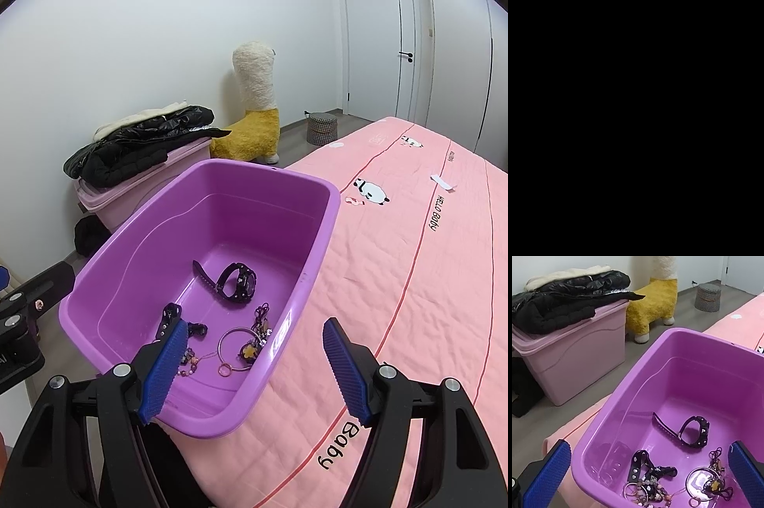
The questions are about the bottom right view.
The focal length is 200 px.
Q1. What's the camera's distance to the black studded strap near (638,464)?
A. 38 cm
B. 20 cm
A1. A. 38 cm

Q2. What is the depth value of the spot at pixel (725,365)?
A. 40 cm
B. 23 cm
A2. A. 40 cm

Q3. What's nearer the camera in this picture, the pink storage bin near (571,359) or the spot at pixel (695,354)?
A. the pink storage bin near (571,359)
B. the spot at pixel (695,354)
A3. B. the spot at pixel (695,354)

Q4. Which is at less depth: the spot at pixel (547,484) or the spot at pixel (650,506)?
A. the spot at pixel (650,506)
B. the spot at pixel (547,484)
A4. B. the spot at pixel (547,484)

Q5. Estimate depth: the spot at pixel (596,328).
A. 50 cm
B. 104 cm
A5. B. 104 cm

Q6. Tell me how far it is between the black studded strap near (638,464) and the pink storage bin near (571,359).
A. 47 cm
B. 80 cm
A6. B. 80 cm

